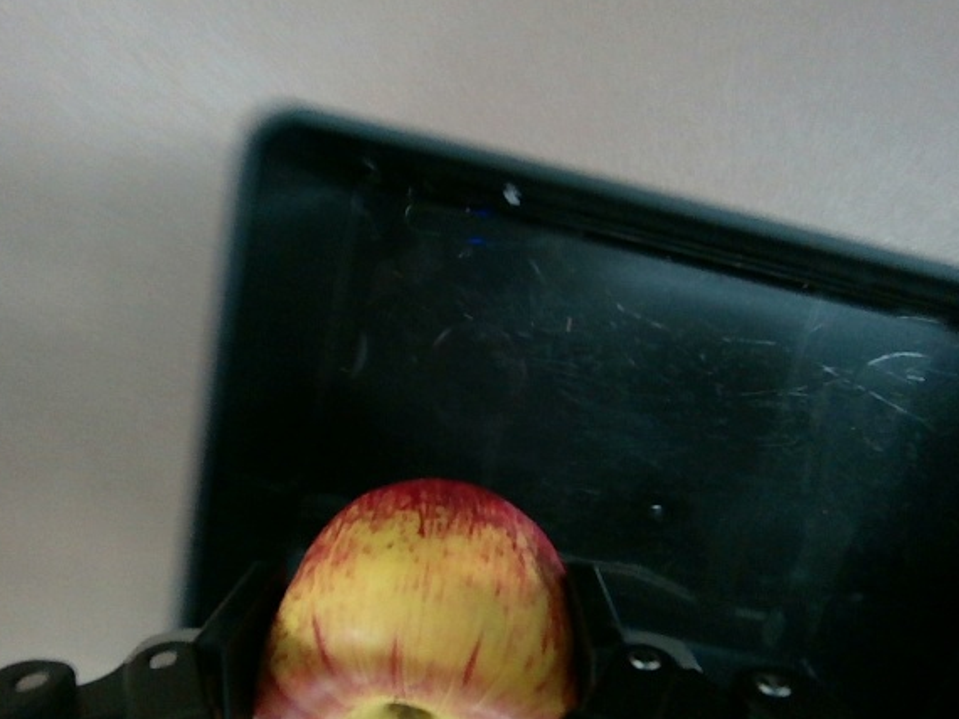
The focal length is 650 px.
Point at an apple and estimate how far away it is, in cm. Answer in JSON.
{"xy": [419, 637], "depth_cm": 12.0}
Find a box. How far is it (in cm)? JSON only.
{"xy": [737, 410], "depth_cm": 26.8}
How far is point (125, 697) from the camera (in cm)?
10.5
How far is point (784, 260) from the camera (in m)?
0.213
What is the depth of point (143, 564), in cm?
30.0
